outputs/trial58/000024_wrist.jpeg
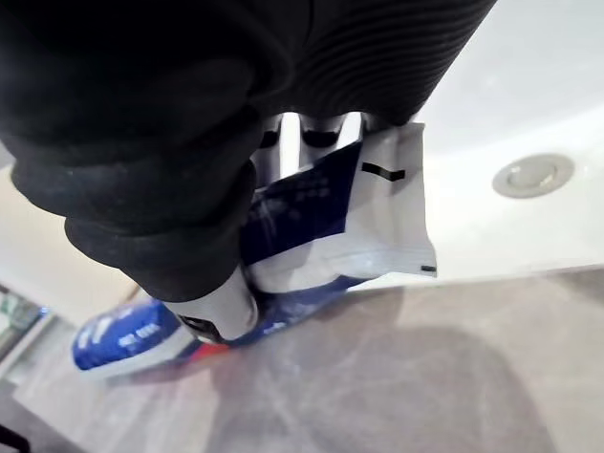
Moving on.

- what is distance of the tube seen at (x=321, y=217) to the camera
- 10 centimetres
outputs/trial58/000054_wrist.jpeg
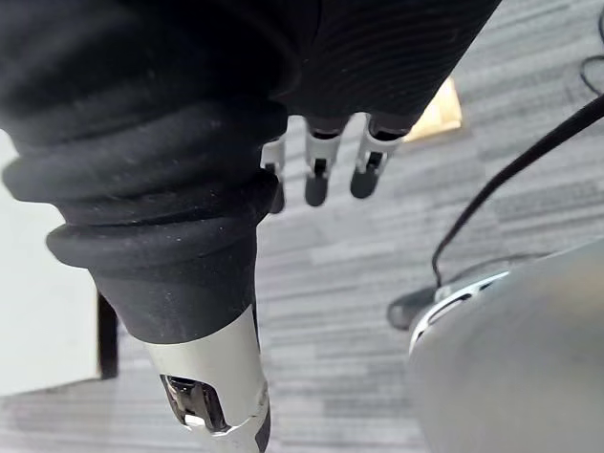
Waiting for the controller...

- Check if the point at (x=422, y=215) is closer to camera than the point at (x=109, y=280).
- Nope
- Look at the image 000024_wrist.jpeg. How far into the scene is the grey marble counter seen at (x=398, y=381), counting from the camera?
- 12 centimetres
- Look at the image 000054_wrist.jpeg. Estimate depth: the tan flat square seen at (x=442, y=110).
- 63 centimetres
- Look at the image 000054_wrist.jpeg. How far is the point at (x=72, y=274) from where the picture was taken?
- 72 centimetres
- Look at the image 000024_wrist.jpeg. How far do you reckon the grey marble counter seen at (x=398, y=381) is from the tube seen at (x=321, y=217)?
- 8 centimetres
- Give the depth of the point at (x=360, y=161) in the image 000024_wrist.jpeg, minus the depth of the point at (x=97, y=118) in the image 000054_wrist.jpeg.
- 6 centimetres
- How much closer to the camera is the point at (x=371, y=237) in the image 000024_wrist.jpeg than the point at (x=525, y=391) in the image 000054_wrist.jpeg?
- 3 centimetres
